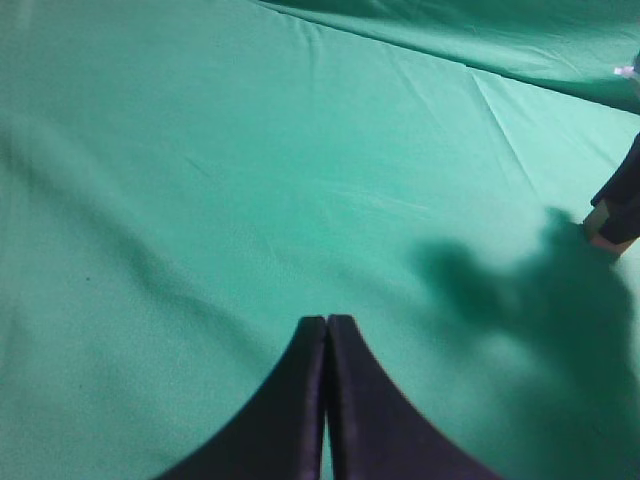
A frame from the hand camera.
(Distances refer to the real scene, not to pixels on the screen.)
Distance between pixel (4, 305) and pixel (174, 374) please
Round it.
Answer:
Close to 9 centimetres.
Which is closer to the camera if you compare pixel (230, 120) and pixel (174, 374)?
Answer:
I'd say pixel (174, 374).
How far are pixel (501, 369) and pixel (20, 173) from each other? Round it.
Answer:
They're about 32 centimetres apart.
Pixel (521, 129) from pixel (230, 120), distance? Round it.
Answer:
About 30 centimetres, straight-line.
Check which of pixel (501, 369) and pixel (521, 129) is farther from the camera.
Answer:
Pixel (521, 129), I'd say.
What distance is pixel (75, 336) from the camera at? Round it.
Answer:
25 centimetres from the camera.
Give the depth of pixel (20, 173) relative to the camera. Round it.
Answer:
It's about 32 centimetres away.
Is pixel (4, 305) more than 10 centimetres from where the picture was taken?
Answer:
Yep
